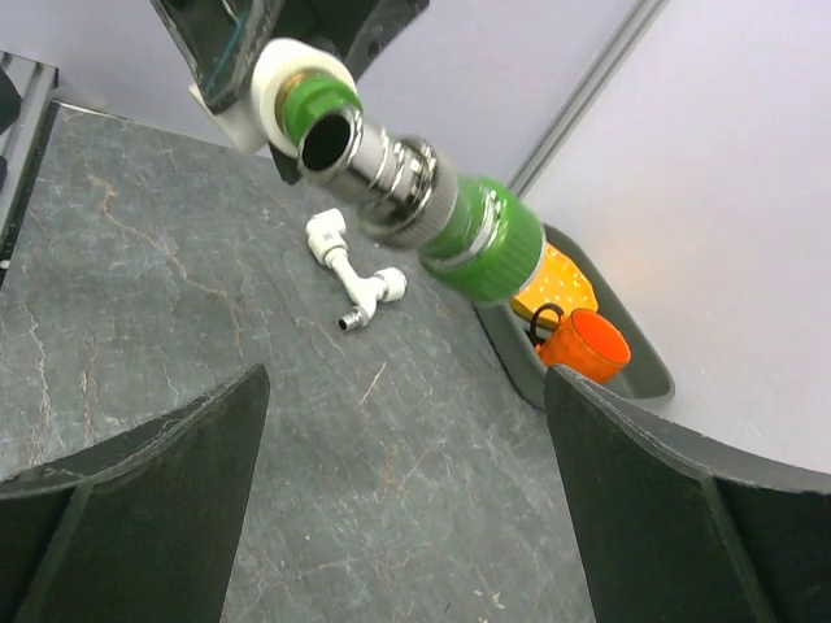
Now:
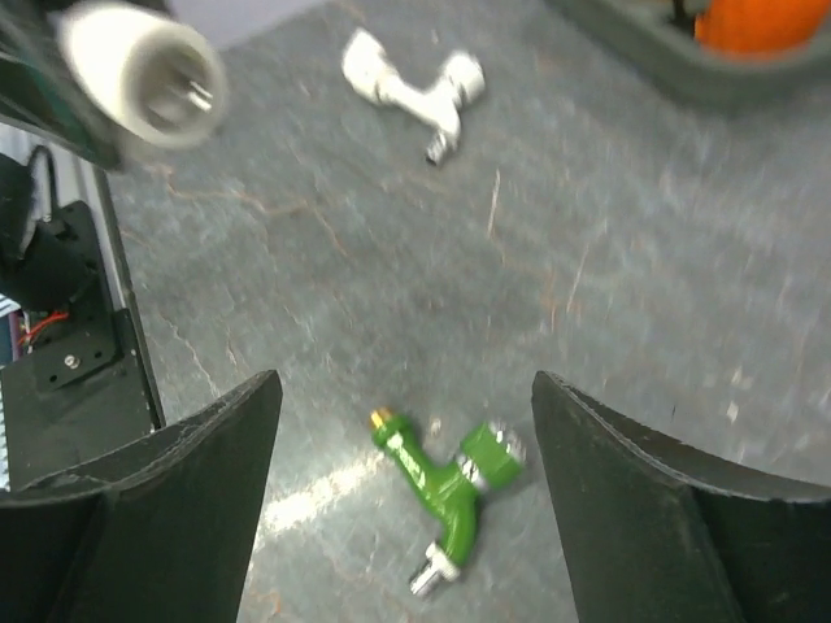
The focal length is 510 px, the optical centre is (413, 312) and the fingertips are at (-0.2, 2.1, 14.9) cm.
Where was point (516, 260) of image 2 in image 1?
[374, 432]
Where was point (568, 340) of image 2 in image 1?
[390, 513]
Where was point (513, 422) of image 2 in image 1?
[326, 564]
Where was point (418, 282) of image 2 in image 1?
[292, 409]
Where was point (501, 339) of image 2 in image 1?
[341, 489]
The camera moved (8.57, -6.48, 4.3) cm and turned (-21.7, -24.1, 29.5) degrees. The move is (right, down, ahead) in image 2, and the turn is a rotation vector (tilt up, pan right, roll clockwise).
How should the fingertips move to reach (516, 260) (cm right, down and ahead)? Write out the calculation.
Same point in image 1: (374, 432)
Lens distortion: small
Corrected for the turn = (374, 432) rotated by (21.7, 24.1, -29.5) degrees = (606, 189)
Parallax in x = 606 − 516 = 90 px
Pixels from centre = 606 − 413 = 193 px
Depth = (focal length × move right − pixels from centre × move ahead) / parallax = (510 × 8.57 − 193 × 4.3) / 90 = (4370.7 − 829.9) / 90 = 3540.8 / 90 = 39.3 cm
Right of the camera = (x − centre x) × depth / focal length = (516 − 413) × 39.3 / 510 = 7.9 cm
Down from the camera = (y − centre y) × depth / focal length = (260 − 312) × 39.3 / 510 = -4.0 cm
From the fingertips = (right, down, depth) − fingertips = (7.9, -4.0, 39.3) − (-0.2, 2.1, 14.9) = (8.1, -6.1, 24.4) cm
If I closed now, would that point be between the fingertips? no
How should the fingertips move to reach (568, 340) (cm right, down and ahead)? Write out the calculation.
Same point in image 1: (390, 513)
Lens distortion: small
Corrected for the turn = (390, 513) rotated by (21.7, 24.1, -29.5) degrees = (660, 253)
Parallax in x = 660 − 568 = 92 px
Pixels from centre = 660 − 413 = 247 px
Depth = (focal length × move right − pixels from centre × move ahead) / parallax = (510 × 8.57 − 247 × 4.3) / 92 = (4370.7 − 1062.1) / 92 = 3308.6 / 92 = 36.0 cm
Right of the camera = (x − centre x) × depth / focal length = (568 − 413) × 36.0 / 510 = 10.9 cm
Down from the camera = (y − centre y) × depth / focal length = (340 − 312) × 36.0 / 510 = 2.0 cm
From the fingertips = (right, down, depth) − fingertips = (10.9, 2.0, 36.0) − (-0.2, 2.1, 14.9) = (11.1, -0.1, 21.1) cm
If I closed now, would that point be between the fingertips? no
